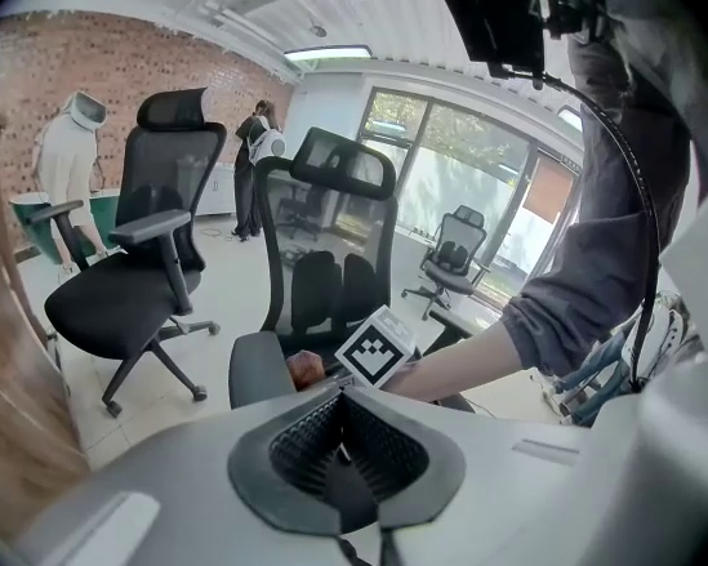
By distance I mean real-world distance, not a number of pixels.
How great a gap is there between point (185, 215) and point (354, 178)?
0.494 metres

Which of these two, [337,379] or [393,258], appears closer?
[337,379]

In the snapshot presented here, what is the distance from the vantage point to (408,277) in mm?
2385

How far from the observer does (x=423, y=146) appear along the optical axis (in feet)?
8.630

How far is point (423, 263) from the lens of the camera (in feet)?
6.433

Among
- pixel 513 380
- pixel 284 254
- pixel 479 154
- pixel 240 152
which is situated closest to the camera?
pixel 284 254

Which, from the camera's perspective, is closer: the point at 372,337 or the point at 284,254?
the point at 372,337

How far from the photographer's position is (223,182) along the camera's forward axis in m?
2.121

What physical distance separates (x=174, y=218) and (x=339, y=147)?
48.9 cm

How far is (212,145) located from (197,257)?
1.382 ft

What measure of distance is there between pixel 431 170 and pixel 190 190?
3.131 meters

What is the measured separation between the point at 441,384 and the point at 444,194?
319.8 centimetres

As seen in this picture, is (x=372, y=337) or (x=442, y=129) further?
(x=442, y=129)

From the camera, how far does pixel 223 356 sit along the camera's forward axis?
816 millimetres

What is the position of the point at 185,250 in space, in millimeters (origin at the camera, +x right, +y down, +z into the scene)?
(-620, -128, 572)

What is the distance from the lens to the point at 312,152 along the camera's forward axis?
474mm

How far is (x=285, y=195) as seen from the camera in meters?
0.494

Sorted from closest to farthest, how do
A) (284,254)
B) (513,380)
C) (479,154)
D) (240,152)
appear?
(284,254)
(513,380)
(240,152)
(479,154)

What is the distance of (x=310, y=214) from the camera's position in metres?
0.541

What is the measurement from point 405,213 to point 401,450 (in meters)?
3.315

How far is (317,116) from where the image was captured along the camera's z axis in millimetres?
2725

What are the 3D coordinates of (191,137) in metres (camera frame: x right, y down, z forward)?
(-0.578, -0.545, 0.481)

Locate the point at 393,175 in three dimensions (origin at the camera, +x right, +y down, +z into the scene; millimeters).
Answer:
(138, -363, 616)
